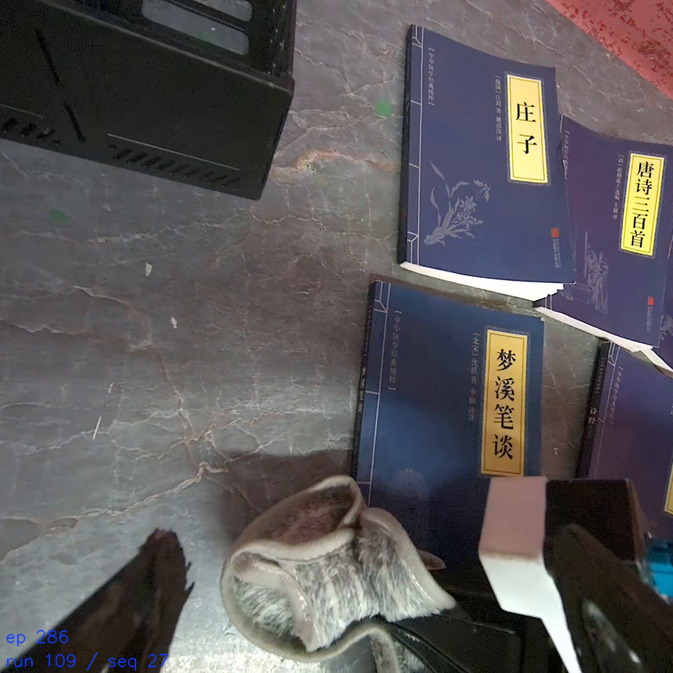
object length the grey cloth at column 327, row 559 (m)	0.089
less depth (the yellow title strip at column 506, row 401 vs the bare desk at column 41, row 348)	bare desk
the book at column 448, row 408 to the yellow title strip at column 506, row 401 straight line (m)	0.049
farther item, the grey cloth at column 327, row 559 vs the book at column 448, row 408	book
